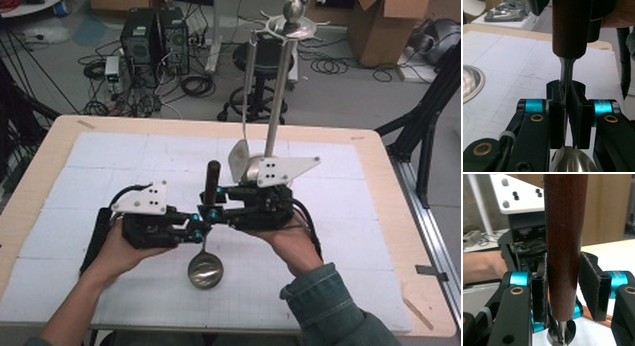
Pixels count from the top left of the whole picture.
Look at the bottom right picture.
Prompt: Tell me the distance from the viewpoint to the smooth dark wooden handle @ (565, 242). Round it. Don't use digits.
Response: Eight centimetres

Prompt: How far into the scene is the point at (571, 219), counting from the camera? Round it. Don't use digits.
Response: Eight centimetres

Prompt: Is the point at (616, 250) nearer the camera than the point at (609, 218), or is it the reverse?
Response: The point at (616, 250)

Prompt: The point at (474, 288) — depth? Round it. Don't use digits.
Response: One hundred forty-seven centimetres

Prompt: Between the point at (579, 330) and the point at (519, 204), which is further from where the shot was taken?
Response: The point at (579, 330)

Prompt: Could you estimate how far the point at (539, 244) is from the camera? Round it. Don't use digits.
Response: Eighteen centimetres

